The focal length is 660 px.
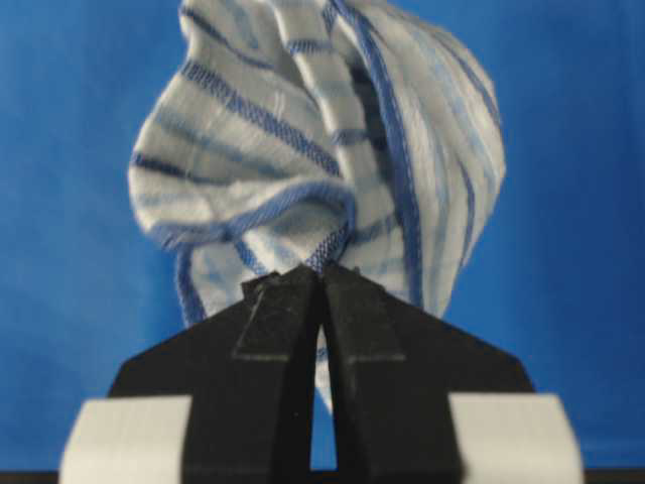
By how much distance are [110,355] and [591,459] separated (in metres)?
0.281

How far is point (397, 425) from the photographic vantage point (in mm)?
80

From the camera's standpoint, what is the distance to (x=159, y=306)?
39.3 centimetres

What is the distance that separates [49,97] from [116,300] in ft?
0.468

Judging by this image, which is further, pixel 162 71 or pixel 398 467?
pixel 162 71

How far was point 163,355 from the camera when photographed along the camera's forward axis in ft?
0.285

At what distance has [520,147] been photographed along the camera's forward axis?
1.350 ft

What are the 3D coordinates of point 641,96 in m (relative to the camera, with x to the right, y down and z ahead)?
(0.198, -0.095, 0.401)

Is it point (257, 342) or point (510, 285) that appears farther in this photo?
point (510, 285)

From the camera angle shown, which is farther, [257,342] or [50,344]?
[50,344]

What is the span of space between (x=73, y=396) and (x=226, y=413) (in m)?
0.337

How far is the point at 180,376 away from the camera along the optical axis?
0.267 ft

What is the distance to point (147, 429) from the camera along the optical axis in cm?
7.7

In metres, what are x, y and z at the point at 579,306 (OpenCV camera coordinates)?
(0.156, 0.033, 0.391)

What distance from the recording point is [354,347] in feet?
0.320

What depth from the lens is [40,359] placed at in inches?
15.22

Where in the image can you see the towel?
(323,150)

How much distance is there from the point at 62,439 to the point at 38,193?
0.496ft
